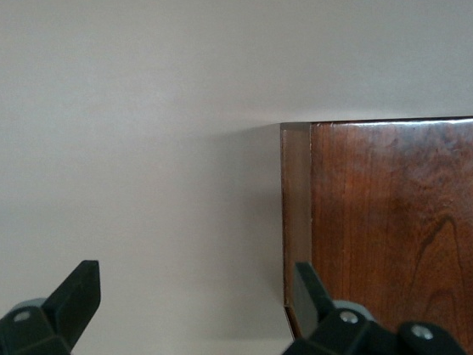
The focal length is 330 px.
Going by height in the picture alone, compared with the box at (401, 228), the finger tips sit lower.
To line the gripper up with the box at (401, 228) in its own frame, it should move 23 cm right and 4 cm down.
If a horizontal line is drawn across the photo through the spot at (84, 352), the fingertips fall above it.
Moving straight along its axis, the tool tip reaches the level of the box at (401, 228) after 21 cm.
